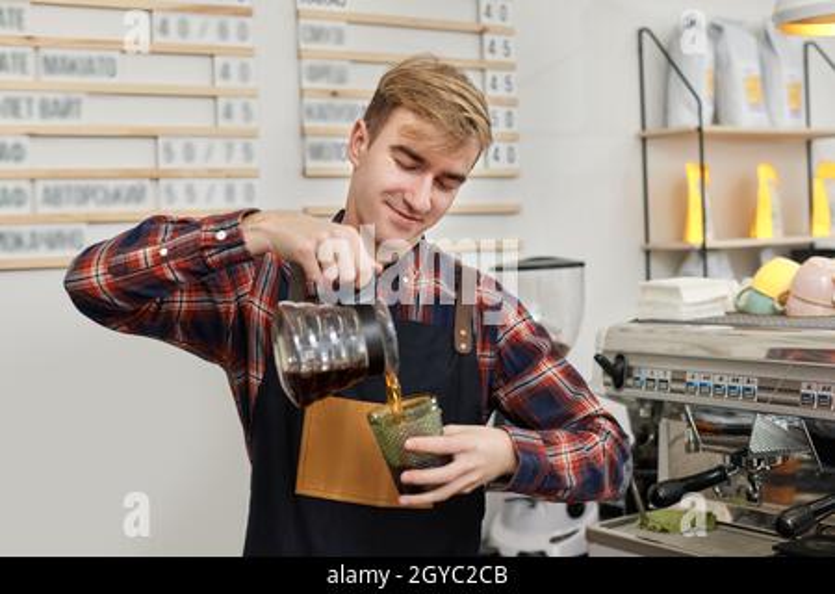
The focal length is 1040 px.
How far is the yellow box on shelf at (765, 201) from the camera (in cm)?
355.3
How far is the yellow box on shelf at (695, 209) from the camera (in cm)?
338.9
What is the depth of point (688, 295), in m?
2.04
